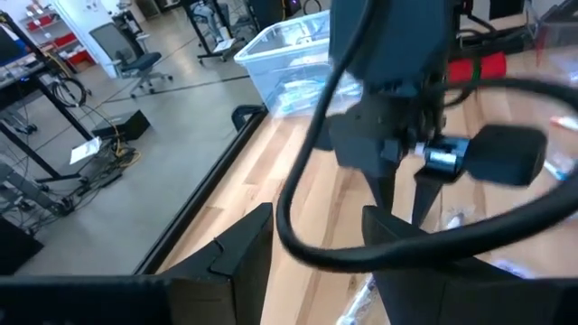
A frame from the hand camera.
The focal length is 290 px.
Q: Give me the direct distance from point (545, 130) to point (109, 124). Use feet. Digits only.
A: 11.6
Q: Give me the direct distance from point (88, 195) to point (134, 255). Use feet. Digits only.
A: 3.9
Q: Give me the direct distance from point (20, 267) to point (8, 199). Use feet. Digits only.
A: 2.1
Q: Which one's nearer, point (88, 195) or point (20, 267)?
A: point (20, 267)
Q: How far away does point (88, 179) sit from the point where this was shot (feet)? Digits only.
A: 8.8
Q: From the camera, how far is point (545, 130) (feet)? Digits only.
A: 1.2
